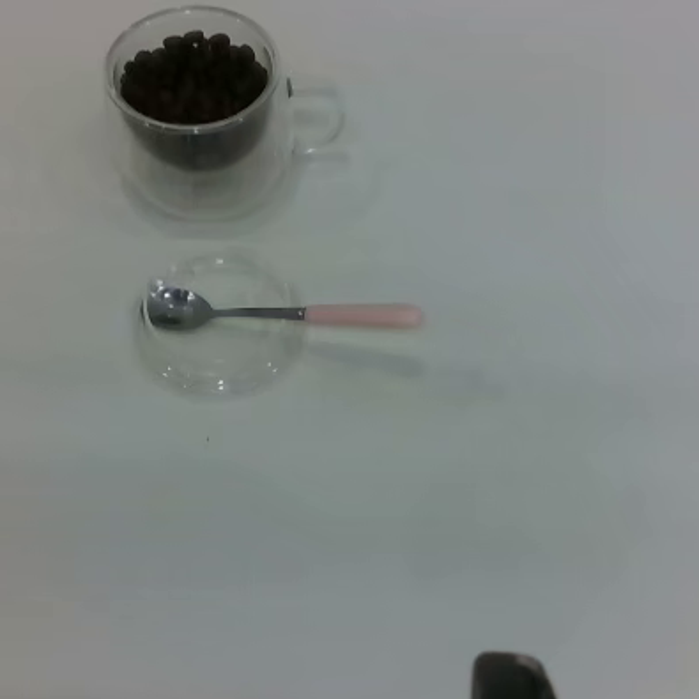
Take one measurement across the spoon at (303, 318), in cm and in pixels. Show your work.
Real size ≈ 13.6 cm
Opposite edges: (144, 302), (410, 329)
Size in the image = sqrt((410 - 144)^2 + (329 - 302)^2) = 267 px
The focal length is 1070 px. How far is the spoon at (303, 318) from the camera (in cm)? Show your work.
Depth = focal length * real size / size in the image = 1070 * 13.6 / 267 = 54.5 cm
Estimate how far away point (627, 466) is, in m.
0.512
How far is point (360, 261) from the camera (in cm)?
56.9
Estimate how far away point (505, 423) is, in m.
0.523
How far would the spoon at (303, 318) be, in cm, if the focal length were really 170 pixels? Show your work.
Depth = focal length * real size / size in the image = 170 * 13.6 / 267 = 8.7 cm
